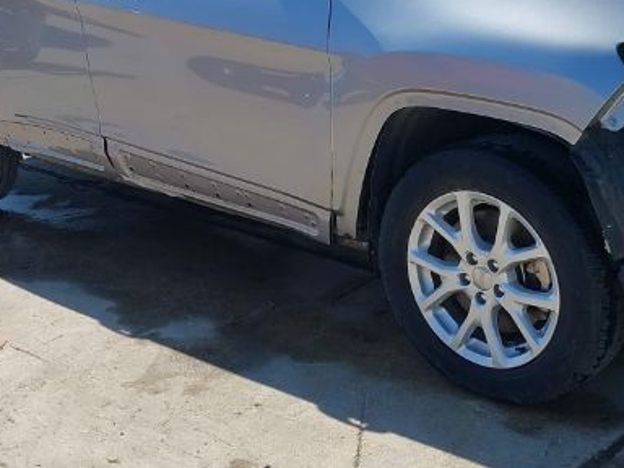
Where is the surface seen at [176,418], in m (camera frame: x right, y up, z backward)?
(-0.43, -0.59, -3.62)

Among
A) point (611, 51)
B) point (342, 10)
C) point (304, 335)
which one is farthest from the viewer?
point (304, 335)

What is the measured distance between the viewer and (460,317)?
364cm

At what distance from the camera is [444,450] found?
11.0 feet

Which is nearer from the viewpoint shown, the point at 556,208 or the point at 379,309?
the point at 556,208

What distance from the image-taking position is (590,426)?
3412 millimetres

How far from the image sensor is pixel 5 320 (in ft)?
14.5

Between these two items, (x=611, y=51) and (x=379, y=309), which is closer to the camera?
(x=611, y=51)

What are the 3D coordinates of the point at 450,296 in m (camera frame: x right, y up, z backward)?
(0.45, -0.20, -3.58)

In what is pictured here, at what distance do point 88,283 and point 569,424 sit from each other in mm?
2193

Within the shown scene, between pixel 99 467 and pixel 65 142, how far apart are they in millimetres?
1738

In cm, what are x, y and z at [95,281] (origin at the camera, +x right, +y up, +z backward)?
(-90, -20, -473)

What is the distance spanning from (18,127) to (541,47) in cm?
265

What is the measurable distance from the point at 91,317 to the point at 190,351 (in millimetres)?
540

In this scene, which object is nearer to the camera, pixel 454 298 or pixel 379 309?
pixel 454 298

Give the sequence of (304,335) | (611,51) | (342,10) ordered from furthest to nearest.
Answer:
(304,335) > (342,10) > (611,51)

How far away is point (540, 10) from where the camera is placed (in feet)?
10.3

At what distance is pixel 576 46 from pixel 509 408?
1194mm

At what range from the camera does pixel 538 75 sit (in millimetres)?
3059

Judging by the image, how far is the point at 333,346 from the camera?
4038 mm

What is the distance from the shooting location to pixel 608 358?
329 cm

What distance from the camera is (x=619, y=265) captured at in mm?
3130

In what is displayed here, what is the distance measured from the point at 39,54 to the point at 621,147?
252cm
